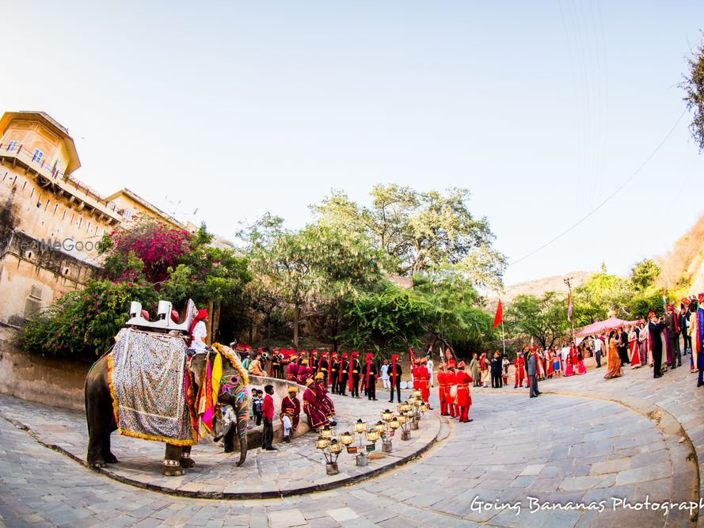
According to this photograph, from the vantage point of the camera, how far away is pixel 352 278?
2655cm

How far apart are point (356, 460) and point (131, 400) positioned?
402 cm

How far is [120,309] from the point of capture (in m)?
13.5

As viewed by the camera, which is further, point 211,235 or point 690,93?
point 211,235

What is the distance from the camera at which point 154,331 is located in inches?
304

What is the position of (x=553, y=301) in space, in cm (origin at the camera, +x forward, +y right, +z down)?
(3529, 1741, 329)

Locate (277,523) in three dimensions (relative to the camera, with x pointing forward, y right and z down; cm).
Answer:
(492, -92, 321)

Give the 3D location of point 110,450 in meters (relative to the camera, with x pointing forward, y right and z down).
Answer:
(7.64, -4.71, 3.63)

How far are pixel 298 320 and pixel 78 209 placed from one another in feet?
50.2

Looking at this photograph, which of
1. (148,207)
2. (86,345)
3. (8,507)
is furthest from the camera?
(148,207)

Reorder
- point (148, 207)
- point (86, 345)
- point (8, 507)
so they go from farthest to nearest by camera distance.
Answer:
1. point (148, 207)
2. point (86, 345)
3. point (8, 507)

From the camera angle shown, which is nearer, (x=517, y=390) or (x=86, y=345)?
(x=86, y=345)

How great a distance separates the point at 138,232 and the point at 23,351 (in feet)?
30.0

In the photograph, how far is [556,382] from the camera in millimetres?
15917

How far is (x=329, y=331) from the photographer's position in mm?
29288

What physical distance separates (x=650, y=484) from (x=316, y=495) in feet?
13.9

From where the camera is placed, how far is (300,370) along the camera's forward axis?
14.4 metres

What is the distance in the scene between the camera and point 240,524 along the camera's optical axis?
192 inches

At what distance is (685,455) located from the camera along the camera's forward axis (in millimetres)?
5002

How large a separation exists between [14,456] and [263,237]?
19.5 metres

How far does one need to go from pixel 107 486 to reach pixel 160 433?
3.27 ft

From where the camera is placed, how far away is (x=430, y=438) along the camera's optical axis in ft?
28.2

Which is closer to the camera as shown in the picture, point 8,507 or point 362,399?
point 8,507
